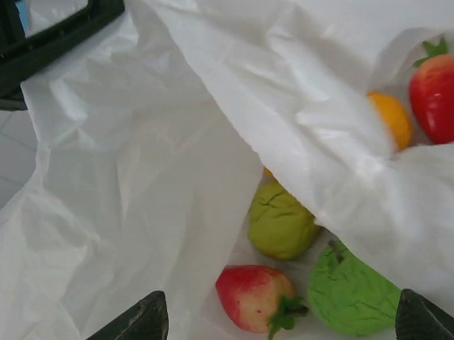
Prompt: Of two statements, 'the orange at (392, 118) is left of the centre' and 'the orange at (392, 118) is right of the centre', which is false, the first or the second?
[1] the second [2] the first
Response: [2] the first

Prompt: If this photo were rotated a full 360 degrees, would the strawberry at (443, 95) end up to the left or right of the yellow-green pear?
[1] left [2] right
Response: [2] right

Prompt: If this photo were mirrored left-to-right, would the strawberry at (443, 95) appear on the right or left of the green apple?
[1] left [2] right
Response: [1] left

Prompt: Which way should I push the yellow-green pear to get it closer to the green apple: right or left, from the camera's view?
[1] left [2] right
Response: [2] right

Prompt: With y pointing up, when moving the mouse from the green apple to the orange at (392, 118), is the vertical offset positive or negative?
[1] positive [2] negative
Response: [1] positive

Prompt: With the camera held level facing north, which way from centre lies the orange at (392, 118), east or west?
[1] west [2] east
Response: [2] east

